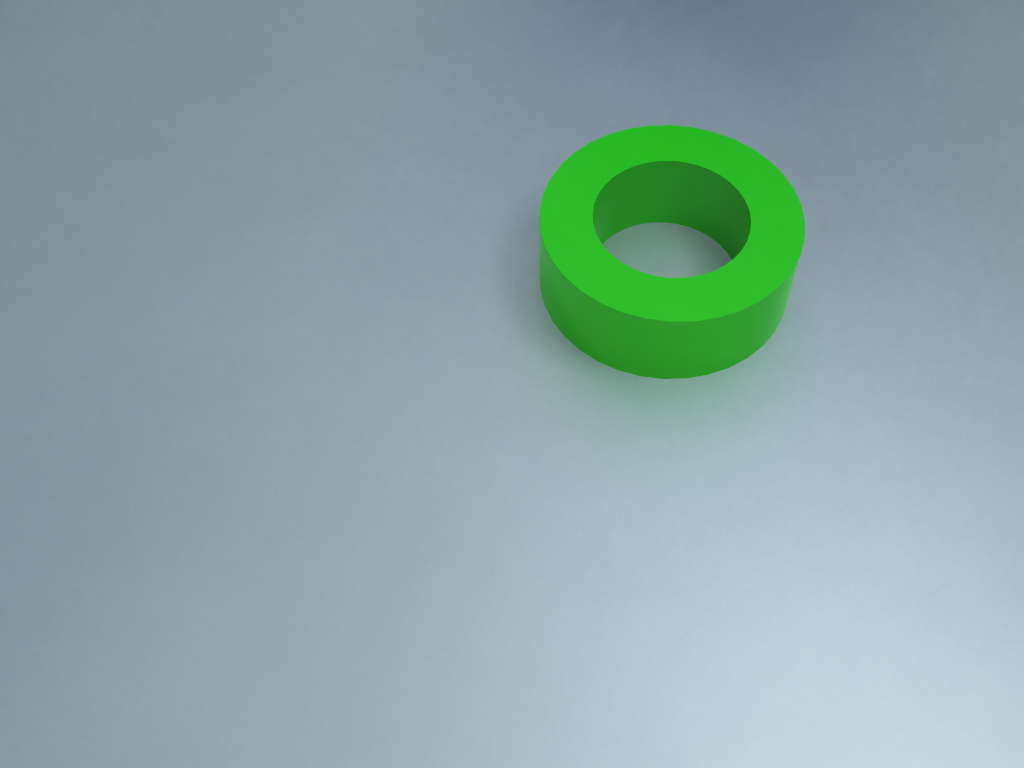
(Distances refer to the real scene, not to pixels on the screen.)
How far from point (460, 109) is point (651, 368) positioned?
3.53 inches

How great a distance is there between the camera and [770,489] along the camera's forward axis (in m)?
0.222

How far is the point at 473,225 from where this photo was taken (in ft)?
0.859

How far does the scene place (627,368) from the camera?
0.237 metres

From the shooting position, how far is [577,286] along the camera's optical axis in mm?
227

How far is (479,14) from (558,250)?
10.1 cm

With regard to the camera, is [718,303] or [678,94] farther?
[678,94]

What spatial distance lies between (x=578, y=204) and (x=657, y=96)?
0.199 ft

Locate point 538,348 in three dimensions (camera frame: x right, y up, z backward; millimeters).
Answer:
(5, 7, -242)

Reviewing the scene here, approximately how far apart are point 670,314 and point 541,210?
3.6cm

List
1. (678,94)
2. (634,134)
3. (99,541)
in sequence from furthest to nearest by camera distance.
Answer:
(678,94)
(634,134)
(99,541)

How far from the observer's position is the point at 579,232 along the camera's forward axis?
235 millimetres

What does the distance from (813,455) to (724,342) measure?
2.8 cm

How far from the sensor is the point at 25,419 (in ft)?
0.769

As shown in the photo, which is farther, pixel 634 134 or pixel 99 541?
pixel 634 134

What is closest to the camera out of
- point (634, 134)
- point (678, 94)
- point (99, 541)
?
point (99, 541)

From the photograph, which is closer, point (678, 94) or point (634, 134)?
point (634, 134)

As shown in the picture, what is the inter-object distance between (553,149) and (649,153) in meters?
0.035

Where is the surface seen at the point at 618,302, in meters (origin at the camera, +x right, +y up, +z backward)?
(0.020, 0.016, -0.224)

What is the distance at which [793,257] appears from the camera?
0.230 meters

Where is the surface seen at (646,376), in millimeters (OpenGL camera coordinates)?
(27, 2, -237)

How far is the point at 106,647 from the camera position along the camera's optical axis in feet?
0.677

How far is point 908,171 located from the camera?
269 mm
